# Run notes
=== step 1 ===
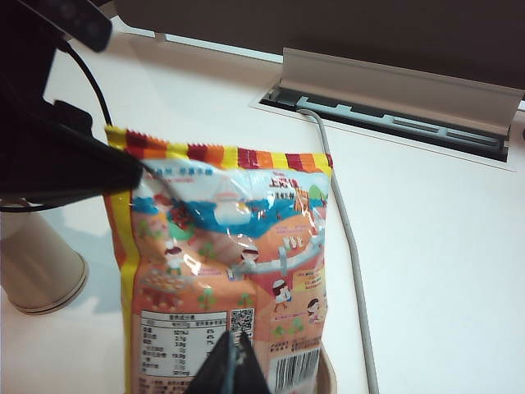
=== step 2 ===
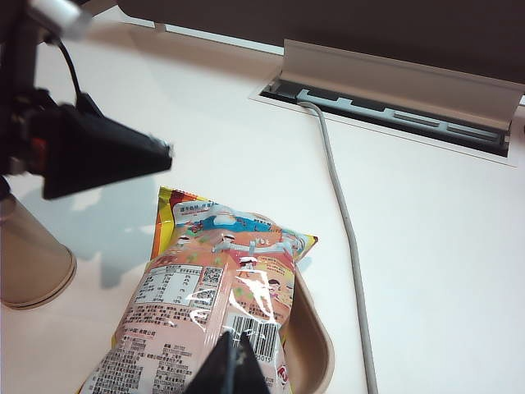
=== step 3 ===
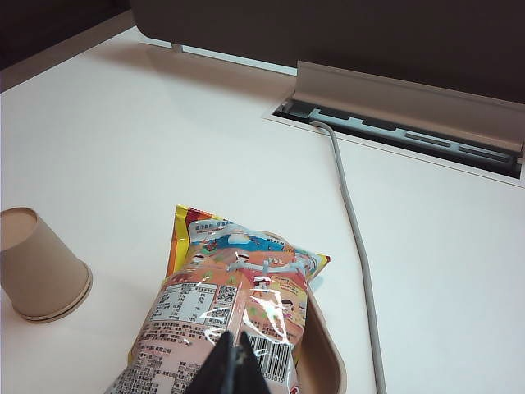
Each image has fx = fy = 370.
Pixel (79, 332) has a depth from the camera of 14.3 inches.
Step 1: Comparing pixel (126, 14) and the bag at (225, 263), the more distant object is pixel (126, 14).
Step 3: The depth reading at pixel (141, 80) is 29.2 inches.
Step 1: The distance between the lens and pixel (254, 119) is 23.2 inches.
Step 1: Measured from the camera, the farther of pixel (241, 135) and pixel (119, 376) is pixel (241, 135).
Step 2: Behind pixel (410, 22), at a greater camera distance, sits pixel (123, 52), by 7.5 inches.
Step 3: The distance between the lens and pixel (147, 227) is 18.0 inches.
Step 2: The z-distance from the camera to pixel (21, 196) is 18.6 inches.
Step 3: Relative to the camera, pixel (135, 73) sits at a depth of 30.2 inches.
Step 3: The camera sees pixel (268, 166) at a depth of 21.0 inches.
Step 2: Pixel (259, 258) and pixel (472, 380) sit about 8.1 inches from each other.
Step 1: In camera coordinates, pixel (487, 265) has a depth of 15.1 inches.
